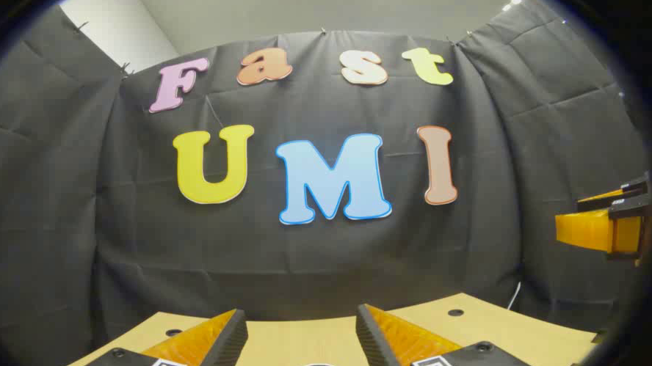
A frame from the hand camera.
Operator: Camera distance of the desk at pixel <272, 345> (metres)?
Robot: 0.322 metres.
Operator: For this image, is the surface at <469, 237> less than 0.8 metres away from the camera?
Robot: Yes.
